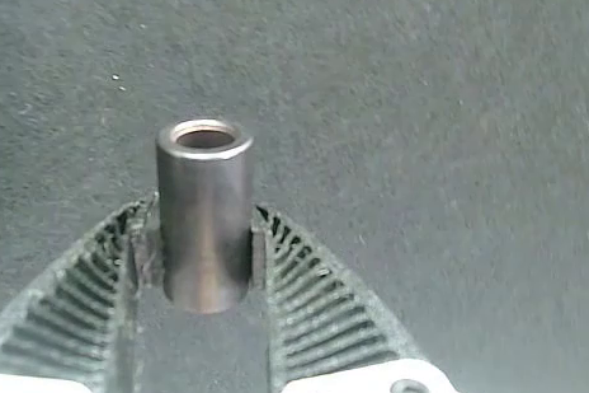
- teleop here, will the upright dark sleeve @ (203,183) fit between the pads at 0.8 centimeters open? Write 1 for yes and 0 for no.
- 0
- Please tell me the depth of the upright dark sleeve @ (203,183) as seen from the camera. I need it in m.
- Depth: 0.109 meters.
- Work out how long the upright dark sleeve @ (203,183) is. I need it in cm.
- I'd put the upright dark sleeve @ (203,183) at 4.1 centimeters.
